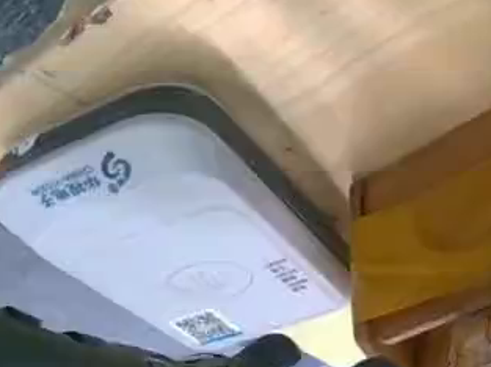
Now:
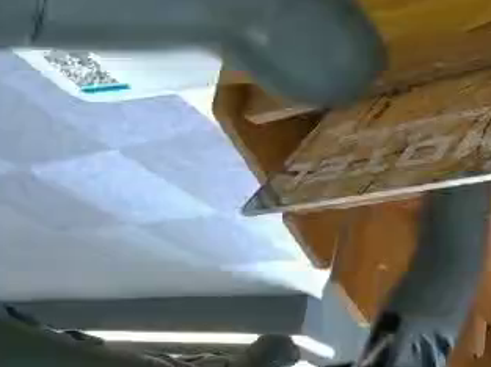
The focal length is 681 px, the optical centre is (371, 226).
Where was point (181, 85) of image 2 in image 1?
[287, 321]
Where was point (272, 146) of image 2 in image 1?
[408, 361]
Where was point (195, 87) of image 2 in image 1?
[298, 320]
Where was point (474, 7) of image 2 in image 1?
out of view
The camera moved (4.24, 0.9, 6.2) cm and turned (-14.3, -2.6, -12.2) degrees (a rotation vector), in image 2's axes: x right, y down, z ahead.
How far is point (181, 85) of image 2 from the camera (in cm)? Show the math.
Same point in image 1: (287, 321)
Lens distortion: small
Corrected for the turn = (287, 321) rotated by (14.3, 2.6, 12.2) degrees = (318, 135)
Parallax in x = 318 − 181 = 137 px
Pixels from centre = 318 − 371 = -53 px
Depth = (focal length × move right − pixels from centre × move ahead) / parallax = (681 × 4.24 − (-53) × 6.2) / 137 = (2887.44 − (-328.6)) / 137 = 3216.04 / 137 = 23.5 cm
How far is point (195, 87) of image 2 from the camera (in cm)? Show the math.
Same point in image 1: (298, 320)
Lens distortion: small
Corrected for the turn = (298, 320) rotated by (14.3, 2.6, 12.2) degrees = (329, 136)
Parallax in x = 329 − 195 = 134 px
Pixels from centre = 329 − 371 = -42 px
Depth = (focal length × move right − pixels from centre × move ahead) / parallax = (681 × 4.24 − (-42) × 6.2) / 134 = (2887.44 − (-260.4)) / 134 = 3147.84 / 134 = 23.5 cm
